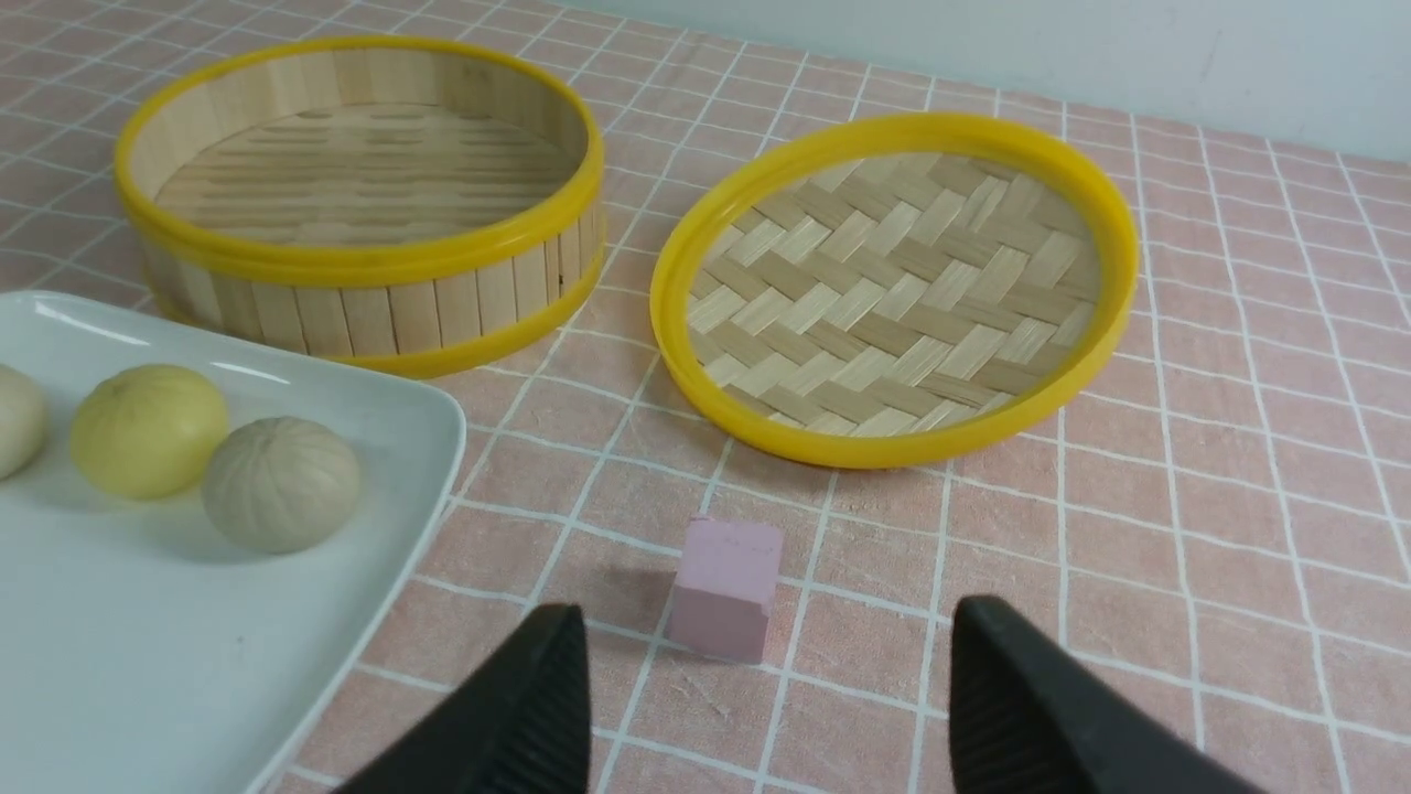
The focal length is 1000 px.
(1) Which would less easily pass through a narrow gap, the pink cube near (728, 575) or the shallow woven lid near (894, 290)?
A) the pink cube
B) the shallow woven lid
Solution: B) the shallow woven lid
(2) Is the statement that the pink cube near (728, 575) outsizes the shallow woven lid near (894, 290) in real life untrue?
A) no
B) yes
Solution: B) yes
